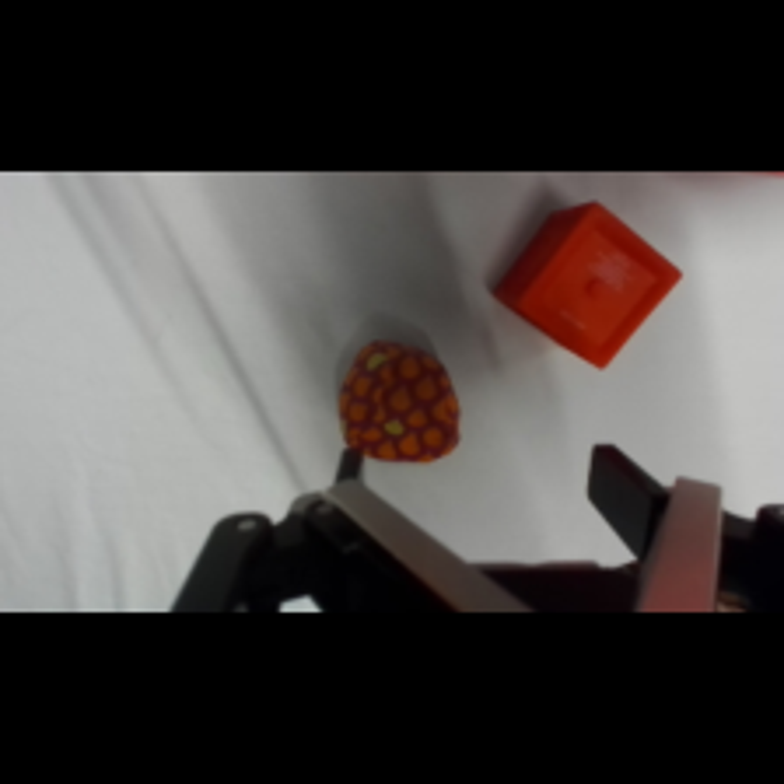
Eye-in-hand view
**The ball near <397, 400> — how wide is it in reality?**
About 6.0 cm.

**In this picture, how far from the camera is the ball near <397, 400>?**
That's 21.7 cm.

